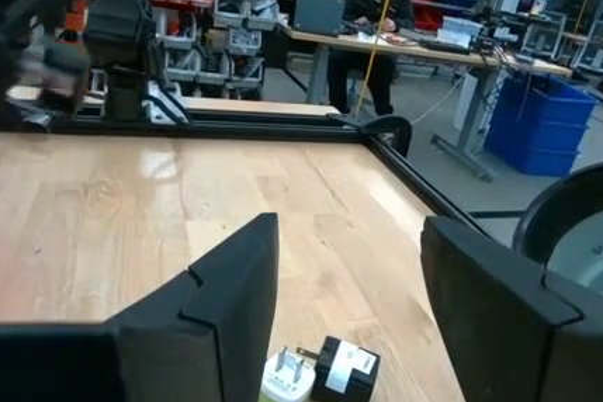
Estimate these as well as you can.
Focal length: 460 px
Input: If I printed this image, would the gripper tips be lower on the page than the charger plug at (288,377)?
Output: No.
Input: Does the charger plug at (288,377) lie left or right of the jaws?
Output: Left.
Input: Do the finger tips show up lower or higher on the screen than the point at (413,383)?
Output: Higher.
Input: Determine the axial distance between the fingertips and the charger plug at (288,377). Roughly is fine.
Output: 0.10 meters.
